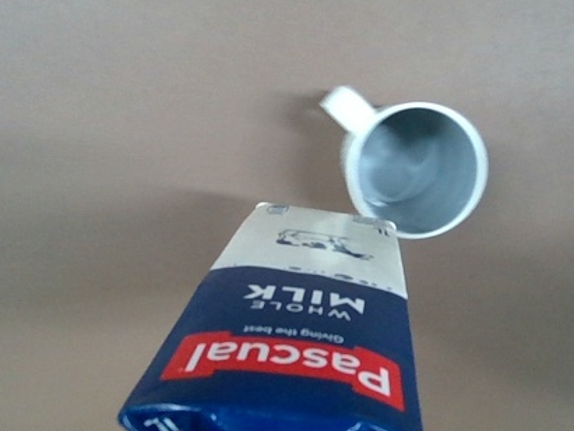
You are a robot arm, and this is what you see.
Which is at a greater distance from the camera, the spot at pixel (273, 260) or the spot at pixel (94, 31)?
the spot at pixel (94, 31)
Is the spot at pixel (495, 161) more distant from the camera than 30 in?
no
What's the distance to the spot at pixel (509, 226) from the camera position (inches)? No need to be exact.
approx. 17 in
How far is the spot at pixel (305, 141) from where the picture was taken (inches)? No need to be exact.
approx. 16 in
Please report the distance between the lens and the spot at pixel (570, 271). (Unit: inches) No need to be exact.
approx. 17 in
